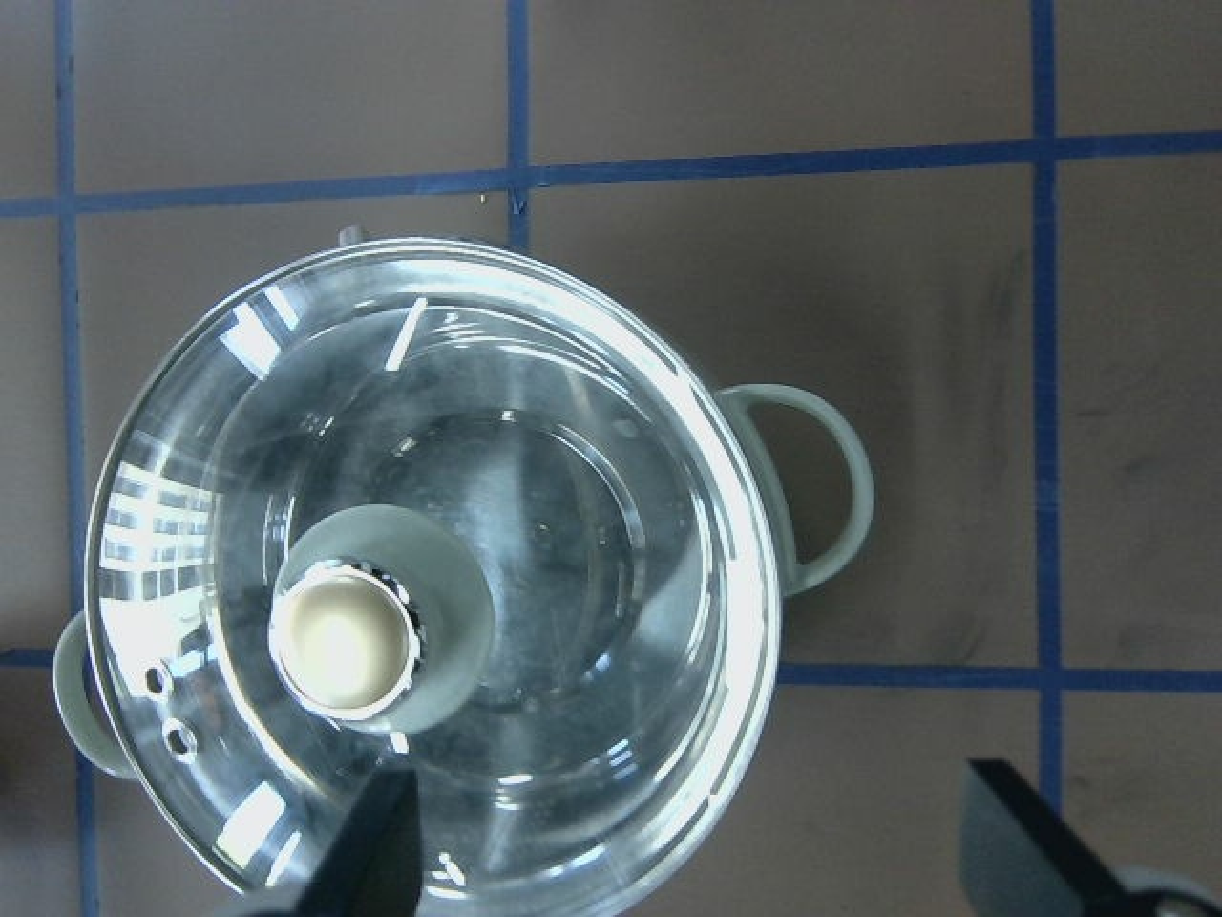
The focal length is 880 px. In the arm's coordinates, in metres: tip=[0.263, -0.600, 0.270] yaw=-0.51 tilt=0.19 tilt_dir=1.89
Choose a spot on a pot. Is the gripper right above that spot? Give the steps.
Pot: pixel (531, 507)
Going straight down, the gripper lands at: (711, 642)
Gap right in the image ≈ -0.081 m
Gap up in the image ≈ 0.045 m
Image right, in the arm's axes = (cos(yaw), sin(yaw)) = (cos(-0.51), sin(-0.51)) = (0.873, -0.488)
Image up, in the arm's axes = (-sin(yaw), cos(yaw)) = (0.488, 0.873)
Move = gap right × image right + gap up × image up = -0.081 × (0.873, -0.488) + 0.045 × (0.488, 0.873) = (-0.049, 0.079) m
New position = tip + move = (0.263, -0.600) + (-0.049, 0.079) = (0.214, -0.521) m
Distance to move = √((-0.049)² + 0.079²) = 0.093 m
Lined up (within 0.02 m)? 0.093 ≥ 0.02, so no
